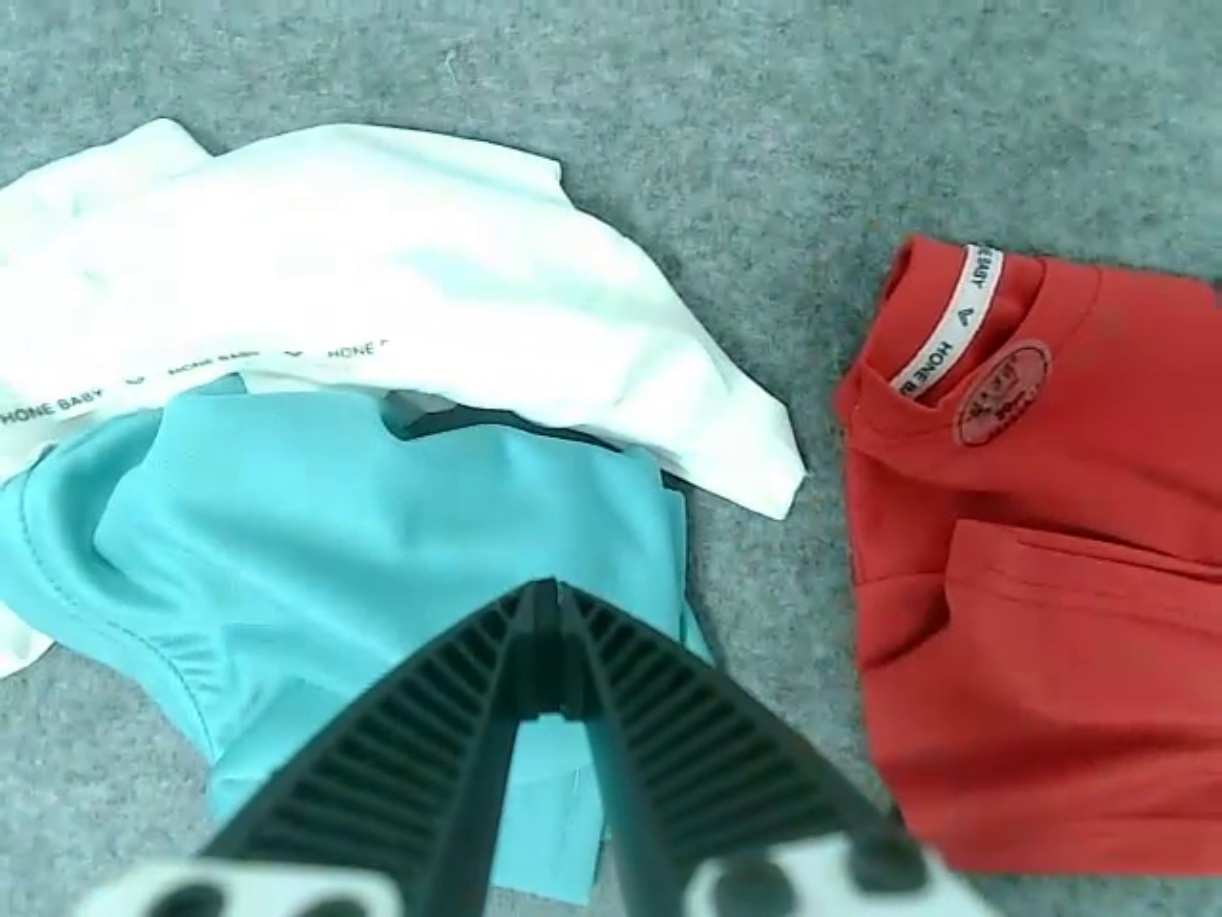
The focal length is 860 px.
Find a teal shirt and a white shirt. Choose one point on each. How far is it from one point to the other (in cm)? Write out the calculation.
Teal shirt: pixel (365, 554), depth ≈ 21.6 cm
White shirt: pixel (380, 289), depth ≈ 22.3 cm
Offset in the image plane ≈ 6.8 cm
Depth offset = 22.3 - 21.6 = 0.7 cm
Total distance = sqrt(offset in the image plane^2 + depth offset^2) = sqrt(6.8^2 + 0.7^2) = 6.8 cm
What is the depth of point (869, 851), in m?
0.078
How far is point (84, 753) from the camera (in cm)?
28.0
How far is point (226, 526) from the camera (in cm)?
20.6
